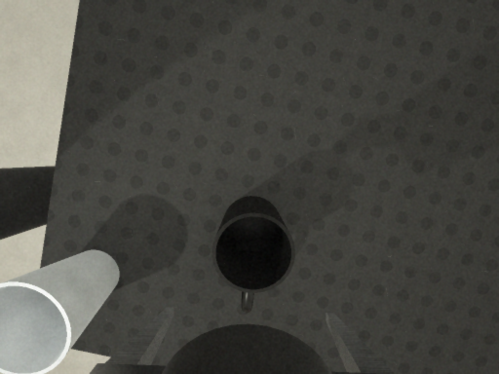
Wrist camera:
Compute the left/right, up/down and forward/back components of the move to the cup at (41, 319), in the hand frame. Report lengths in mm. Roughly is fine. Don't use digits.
Left: two hundred two millimetres; down: sixty millimetres; forward: eighty-two millimetres.

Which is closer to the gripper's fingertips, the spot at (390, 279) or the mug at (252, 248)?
The mug at (252, 248).

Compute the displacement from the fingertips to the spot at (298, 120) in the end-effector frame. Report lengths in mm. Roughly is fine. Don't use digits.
Right: fifty-one millimetres; up: one hundred thirty-seven millimetres; forward: one hundred thirty-four millimetres.

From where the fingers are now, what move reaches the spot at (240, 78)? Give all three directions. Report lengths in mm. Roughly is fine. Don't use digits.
Left: twelve millimetres; up: one hundred eighty millimetres; forward: one hundred thirty-one millimetres.

